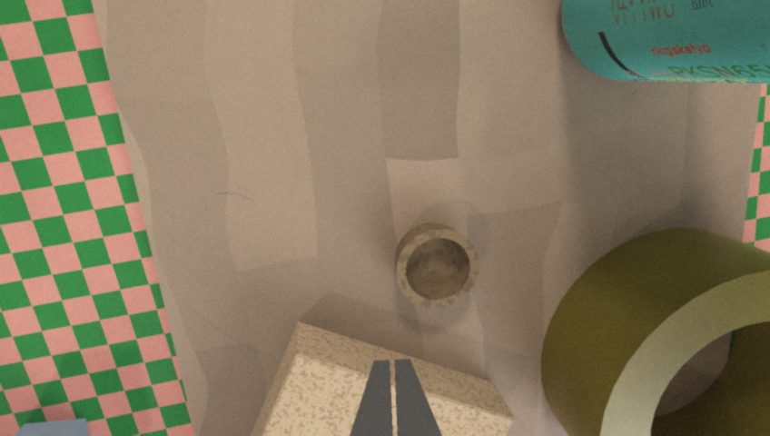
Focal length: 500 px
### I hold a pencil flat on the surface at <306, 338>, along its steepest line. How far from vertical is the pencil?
Around 0 degrees

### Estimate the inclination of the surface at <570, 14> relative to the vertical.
Around 0 degrees

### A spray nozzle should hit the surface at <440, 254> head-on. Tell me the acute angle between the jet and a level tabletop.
Around 90 degrees

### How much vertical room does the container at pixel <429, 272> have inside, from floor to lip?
Around 0.01 m

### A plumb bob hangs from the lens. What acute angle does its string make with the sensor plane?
Around 72 degrees

